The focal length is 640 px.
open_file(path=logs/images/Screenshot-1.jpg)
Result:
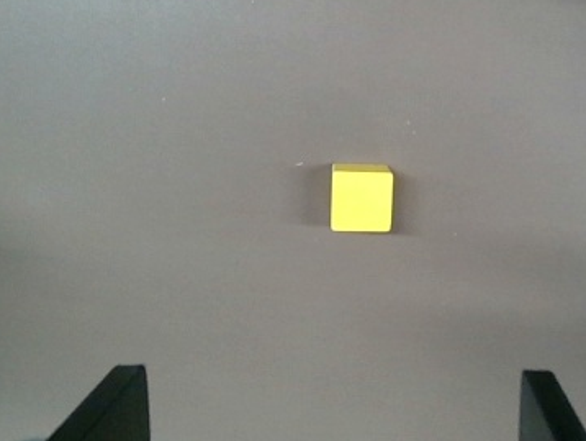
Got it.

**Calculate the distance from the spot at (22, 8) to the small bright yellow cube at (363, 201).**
13.3 in

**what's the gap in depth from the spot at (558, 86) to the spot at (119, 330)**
3.6 in

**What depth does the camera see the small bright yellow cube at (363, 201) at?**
20.4 in

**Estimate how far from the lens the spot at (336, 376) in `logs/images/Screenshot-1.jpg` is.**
23.7 in

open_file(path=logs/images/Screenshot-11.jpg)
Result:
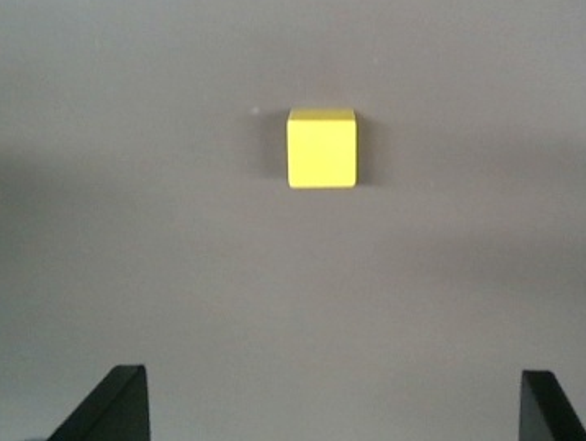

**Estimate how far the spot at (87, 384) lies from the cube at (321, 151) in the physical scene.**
12.3 in

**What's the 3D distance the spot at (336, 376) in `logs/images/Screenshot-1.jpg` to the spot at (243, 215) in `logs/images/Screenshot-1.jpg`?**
6.8 in

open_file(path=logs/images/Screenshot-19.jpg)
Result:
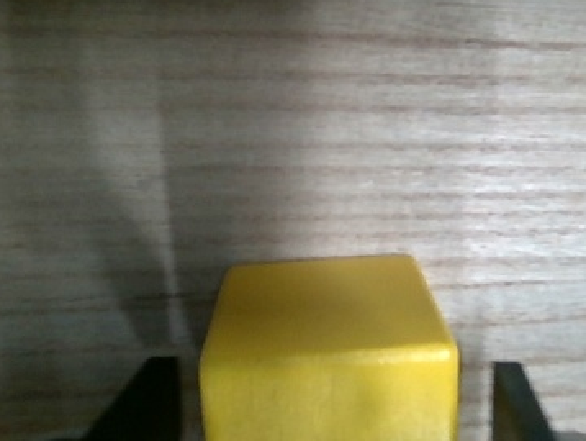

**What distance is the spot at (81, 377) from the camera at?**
6.8 in

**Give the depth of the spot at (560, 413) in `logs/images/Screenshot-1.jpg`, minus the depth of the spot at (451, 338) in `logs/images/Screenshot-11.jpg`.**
-16.7 in

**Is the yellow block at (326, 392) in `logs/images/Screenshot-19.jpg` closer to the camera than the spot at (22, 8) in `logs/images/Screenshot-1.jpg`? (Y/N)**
Y

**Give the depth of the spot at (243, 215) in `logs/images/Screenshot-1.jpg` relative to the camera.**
22.8 in

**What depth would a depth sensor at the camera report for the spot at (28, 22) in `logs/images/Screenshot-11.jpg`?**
19.7 in

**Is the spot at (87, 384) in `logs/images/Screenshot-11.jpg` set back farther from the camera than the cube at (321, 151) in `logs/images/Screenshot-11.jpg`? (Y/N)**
Y

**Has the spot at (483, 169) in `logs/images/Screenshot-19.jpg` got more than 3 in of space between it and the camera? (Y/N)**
Y

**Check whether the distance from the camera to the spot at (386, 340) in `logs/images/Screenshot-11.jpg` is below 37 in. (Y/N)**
Y

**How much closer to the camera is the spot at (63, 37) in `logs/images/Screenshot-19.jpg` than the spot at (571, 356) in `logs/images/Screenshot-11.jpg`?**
15.5 in

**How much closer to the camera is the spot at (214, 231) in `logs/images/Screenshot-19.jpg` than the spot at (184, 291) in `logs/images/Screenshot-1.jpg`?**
17.3 in

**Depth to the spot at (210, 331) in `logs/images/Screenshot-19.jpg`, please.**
5.1 in

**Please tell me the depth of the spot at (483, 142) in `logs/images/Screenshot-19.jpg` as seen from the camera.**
6.1 in

